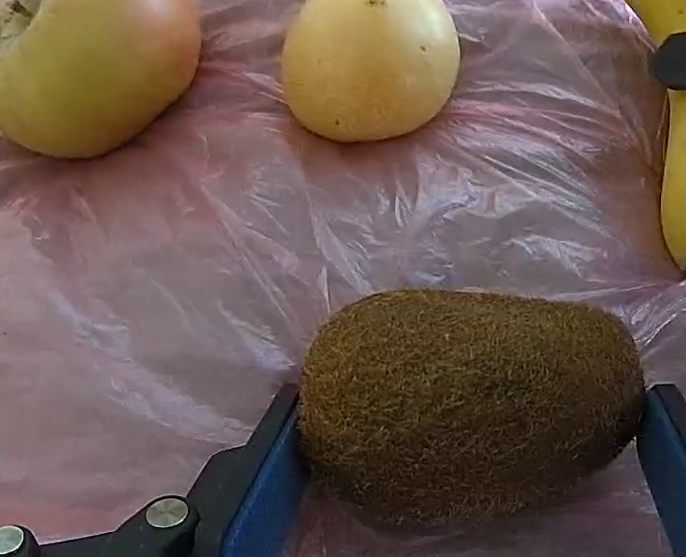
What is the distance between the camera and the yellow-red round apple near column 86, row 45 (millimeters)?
approx. 143 millimeters
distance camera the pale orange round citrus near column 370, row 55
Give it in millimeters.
approx. 145 millimeters
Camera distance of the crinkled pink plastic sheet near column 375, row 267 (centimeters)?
approx. 14.8 centimeters
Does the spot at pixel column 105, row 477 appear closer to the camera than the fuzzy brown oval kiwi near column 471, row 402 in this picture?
no
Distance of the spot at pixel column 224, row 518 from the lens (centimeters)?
approx. 7.9 centimeters
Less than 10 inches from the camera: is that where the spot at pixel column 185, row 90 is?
yes
